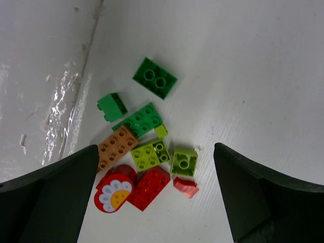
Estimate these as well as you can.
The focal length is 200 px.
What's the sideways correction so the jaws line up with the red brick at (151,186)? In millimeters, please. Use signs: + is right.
-11
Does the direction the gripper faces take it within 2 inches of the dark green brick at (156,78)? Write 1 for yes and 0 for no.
1
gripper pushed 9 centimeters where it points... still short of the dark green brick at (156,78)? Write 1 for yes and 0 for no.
1
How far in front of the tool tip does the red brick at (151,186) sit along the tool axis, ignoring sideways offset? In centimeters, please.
2.8
